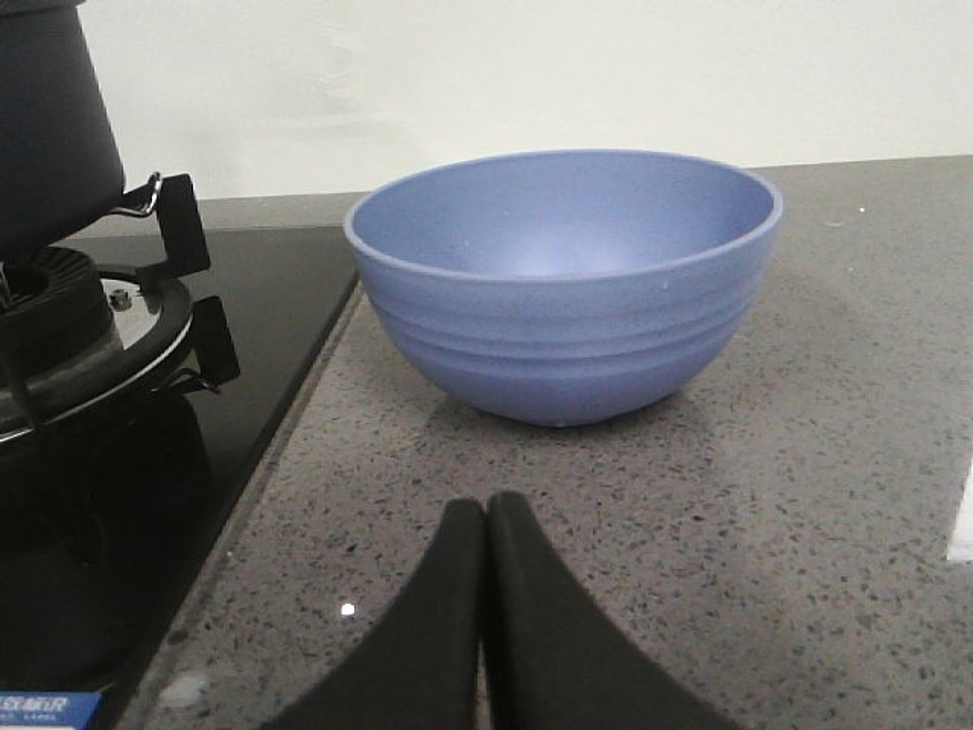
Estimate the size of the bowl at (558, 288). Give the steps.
True span ≈ 12.1 cm
Opposite edges: (368, 296), (758, 280)
Span in pixels = √((758 - 368)² + (296 - 280)²) = 390 px
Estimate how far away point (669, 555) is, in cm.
20.6
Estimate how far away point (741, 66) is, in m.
0.557
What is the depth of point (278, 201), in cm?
56.8
